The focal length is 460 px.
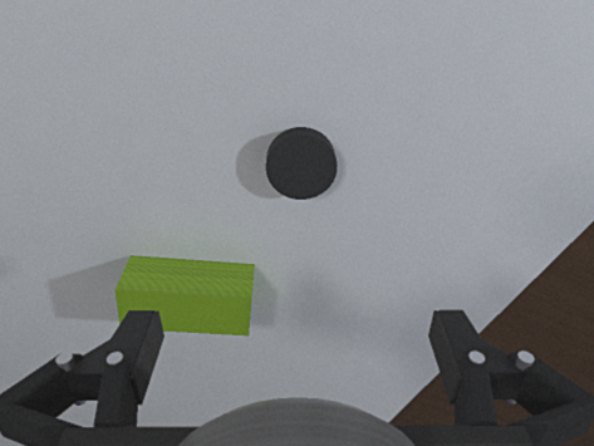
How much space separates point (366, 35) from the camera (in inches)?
9.69

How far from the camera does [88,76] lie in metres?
0.254

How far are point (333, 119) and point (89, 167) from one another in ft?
0.500

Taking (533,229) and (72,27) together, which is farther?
(533,229)

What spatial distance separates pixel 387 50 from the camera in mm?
251

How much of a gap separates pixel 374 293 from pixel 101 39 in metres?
0.245

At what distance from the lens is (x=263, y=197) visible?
0.299 m

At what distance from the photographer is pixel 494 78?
0.260m

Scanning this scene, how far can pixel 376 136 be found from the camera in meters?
0.278

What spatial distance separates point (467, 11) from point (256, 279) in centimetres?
21.7

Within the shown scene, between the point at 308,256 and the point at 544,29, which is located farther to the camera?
the point at 308,256

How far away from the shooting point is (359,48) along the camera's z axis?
0.818ft

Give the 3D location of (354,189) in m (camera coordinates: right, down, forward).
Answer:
(0.038, -0.022, 0.297)

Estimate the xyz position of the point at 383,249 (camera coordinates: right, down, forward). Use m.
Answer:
(0.062, 0.019, 0.324)

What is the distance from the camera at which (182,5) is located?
236mm

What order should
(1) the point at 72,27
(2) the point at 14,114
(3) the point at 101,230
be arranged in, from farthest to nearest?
(3) the point at 101,230 > (2) the point at 14,114 > (1) the point at 72,27

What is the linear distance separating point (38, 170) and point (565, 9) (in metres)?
0.316
